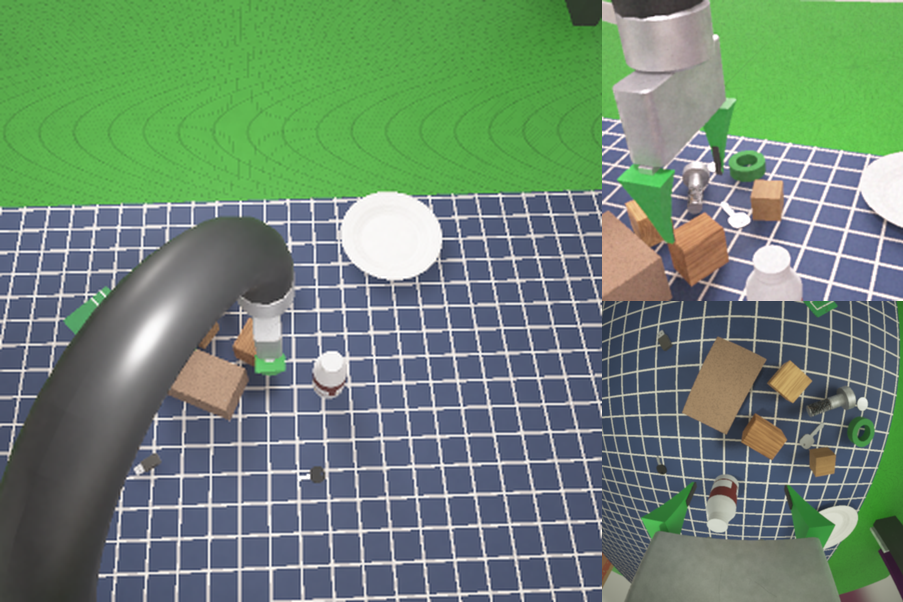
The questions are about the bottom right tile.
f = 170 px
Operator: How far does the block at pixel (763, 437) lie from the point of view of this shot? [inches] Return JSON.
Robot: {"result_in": 8.9}
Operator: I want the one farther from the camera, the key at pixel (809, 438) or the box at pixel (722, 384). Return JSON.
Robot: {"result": "key"}
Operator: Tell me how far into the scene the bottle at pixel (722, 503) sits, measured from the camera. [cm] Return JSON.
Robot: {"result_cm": 23.8}
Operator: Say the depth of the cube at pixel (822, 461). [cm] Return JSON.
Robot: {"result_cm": 26.0}
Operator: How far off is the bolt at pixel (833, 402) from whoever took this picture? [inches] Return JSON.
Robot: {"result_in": 9.0}
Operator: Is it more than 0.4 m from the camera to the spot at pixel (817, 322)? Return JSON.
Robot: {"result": false}
